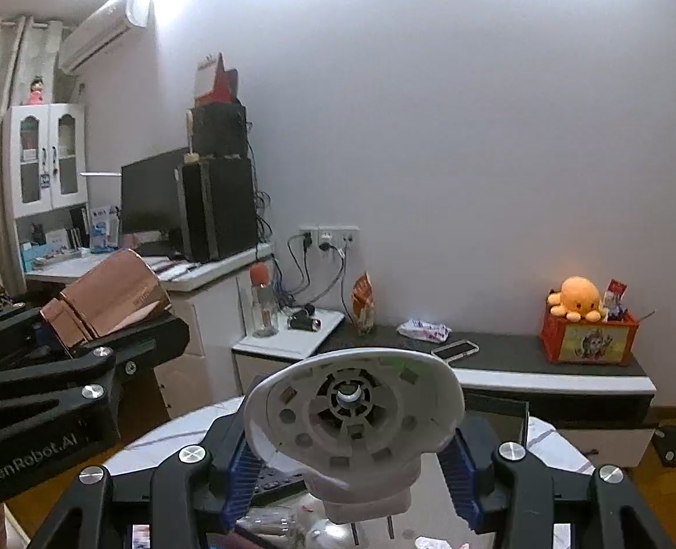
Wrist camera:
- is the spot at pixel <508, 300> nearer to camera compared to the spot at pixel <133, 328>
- No.
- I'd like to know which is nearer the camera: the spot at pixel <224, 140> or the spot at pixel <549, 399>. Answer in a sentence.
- Comparing the spot at pixel <224, 140> with the spot at pixel <549, 399>, the nearer to the camera is the spot at pixel <549, 399>.
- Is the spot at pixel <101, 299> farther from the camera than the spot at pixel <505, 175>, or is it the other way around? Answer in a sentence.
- In this photo, of the spot at pixel <101, 299> and the spot at pixel <505, 175>, the more distant one is the spot at pixel <505, 175>.
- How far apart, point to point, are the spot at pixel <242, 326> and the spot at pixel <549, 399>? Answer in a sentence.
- As the crow flies, the spot at pixel <242, 326> to the spot at pixel <549, 399> is 108.1 cm.
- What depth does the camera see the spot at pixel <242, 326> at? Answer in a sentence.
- Looking through the camera, the spot at pixel <242, 326> is about 129.7 cm away.
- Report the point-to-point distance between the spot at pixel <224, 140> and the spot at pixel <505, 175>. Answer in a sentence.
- Measured point to point, the spot at pixel <224, 140> and the spot at pixel <505, 175> are 100.9 cm apart.
